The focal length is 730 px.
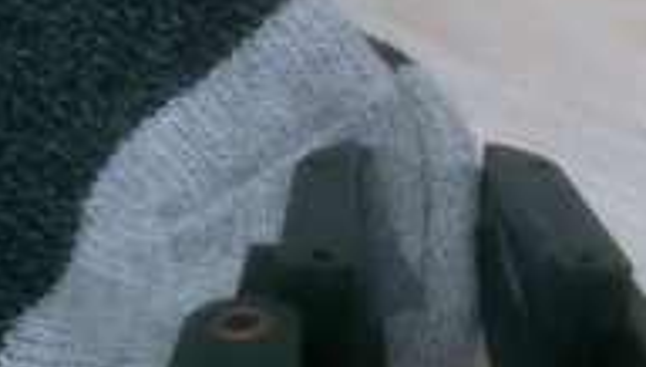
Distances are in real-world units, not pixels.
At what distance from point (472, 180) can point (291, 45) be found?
32 mm

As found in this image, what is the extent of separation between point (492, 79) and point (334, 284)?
0.090m

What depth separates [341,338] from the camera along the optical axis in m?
0.073

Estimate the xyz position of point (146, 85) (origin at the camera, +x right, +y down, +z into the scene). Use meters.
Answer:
(-0.027, -0.015, 0.112)

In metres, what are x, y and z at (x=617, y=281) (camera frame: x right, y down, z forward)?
(0.029, 0.010, 0.072)

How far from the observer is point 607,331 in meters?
0.073

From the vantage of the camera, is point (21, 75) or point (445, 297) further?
point (21, 75)

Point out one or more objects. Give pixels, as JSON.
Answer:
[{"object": "pale grey band", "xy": [196, 207]}]

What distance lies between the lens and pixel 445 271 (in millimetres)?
95

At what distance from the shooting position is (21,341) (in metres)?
0.107

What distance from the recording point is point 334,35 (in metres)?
0.100

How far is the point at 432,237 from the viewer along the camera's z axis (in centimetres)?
9.6

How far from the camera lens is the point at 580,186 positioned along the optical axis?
140 mm

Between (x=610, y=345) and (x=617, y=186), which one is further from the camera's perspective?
(x=617, y=186)

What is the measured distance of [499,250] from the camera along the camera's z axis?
89 millimetres

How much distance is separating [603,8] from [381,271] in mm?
89

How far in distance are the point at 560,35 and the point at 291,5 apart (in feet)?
0.226
